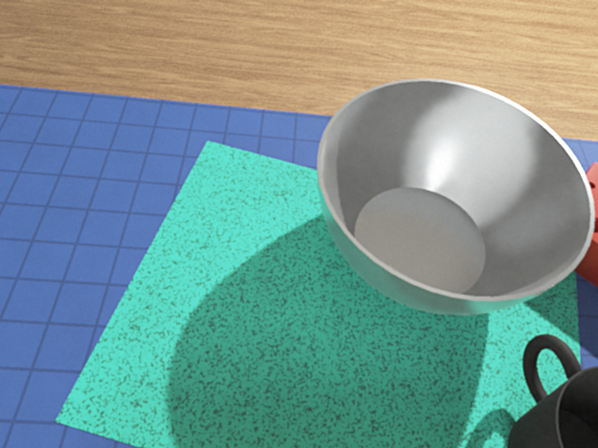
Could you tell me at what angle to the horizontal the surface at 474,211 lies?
52°.
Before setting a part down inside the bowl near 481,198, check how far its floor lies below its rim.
91 millimeters.
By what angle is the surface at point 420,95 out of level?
82°.
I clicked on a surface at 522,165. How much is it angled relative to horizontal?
72°.
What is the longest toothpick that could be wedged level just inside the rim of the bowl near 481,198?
190 millimeters.
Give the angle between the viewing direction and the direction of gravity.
34°.
